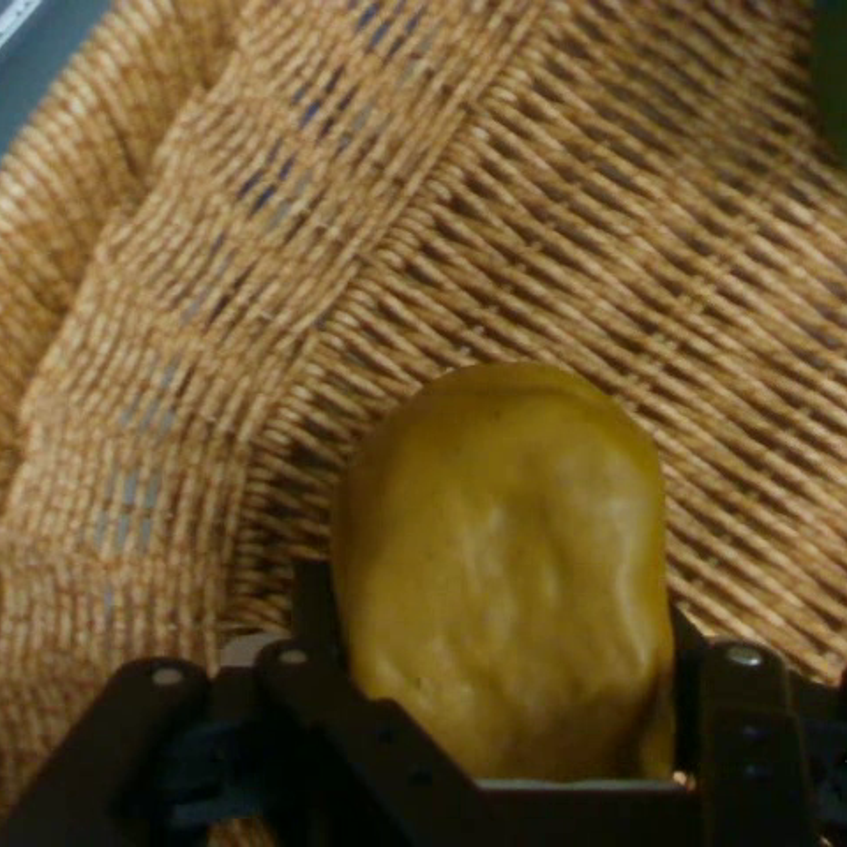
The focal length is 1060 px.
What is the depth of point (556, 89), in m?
0.228
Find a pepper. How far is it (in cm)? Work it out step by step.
Pixel: (500, 574)
Edges: (334, 576), (664, 569)
Size in pixels = √((664 - 334)² + (576 - 569)²) = 330 px
Actual size ≈ 4.4 cm
Depth = focal length × actual size / size in pixels = 1060 × 4.4 / 330 = 14.1 cm
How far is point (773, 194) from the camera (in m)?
0.222
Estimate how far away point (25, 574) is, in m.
0.179
